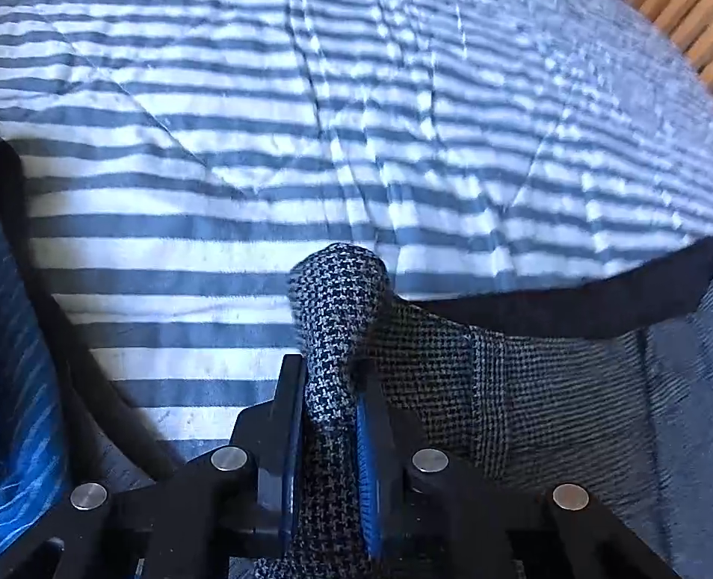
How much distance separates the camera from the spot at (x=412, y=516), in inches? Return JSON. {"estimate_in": 2.6}
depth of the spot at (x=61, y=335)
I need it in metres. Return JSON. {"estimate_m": 0.138}
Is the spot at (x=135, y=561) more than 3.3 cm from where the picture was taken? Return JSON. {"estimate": true}
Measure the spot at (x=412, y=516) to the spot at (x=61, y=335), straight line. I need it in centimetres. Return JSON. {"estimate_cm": 13.4}
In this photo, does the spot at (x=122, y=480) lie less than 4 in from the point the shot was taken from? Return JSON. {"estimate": false}
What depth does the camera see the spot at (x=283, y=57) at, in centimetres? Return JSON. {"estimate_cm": 23.0}
